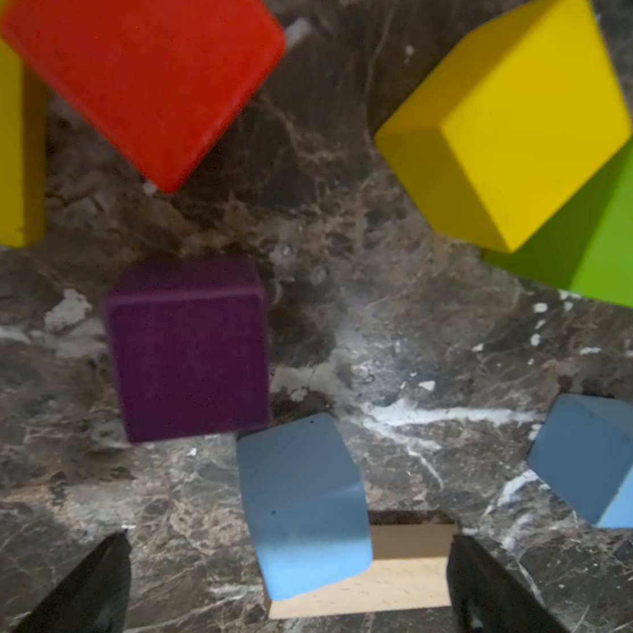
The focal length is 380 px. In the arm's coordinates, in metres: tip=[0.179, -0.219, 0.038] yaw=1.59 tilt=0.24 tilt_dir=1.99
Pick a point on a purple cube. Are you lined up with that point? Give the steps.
Purple cube: at (188, 347)
Going straight down, the gripper lands at: (287, 553)
Error right in the image ≈ -0.020 m
Error up in the image ≈ 0.054 m
Image right, in the arm's axes = (cos(yaw), sin(yaw)) = (cos(1.59), sin(1.59)) = (-0.019, 1.000)
Image up, in the arm's axes = (-sin(yaw), cos(yaw)) = (-1.000, -0.019)
Move = error right · image right + error up · image up = -0.020 · (-0.019, 1.000) + 0.054 · (-1.000, -0.019) = (-0.054, -0.021) m
Goal = tip + move = (0.179, -0.219) + (-0.054, -0.021) = (0.125, -0.240) m
Length of the move = √((-0.054)² + (-0.021)²) = 0.058 m
Lined up (within 0.02 m)? 0.058 ≥ 0.02, so no
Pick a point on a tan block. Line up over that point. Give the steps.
Tan block: at (401, 577)
Going straight down, the gripper lands at: (287, 553)
Error right in the image ≈ 0.044 m
Error up in the image ≈ -0.040 m
Image right, in the arm's axes = (cos(yaw), sin(yaw)) = (cos(1.59), sin(1.59)) = (-0.019, 1.000)
Image up, in the arm's axes = (-sin(yaw), cos(yaw)) = (-1.000, -0.019)
Move = error right · image right + error up · image up = 0.044 · (-0.019, 1.000) + (-0.040) · (-1.000, -0.019) = (0.039, 0.045) m
Goal = tip + move = (0.179, -0.219) + (0.039, 0.045) = (0.218, -0.174) m
Length of the move = √(0.039² + 0.045²) = 0.060 m
Already lined up (within 0.02 m)? 0.060 ≥ 0.02, so no
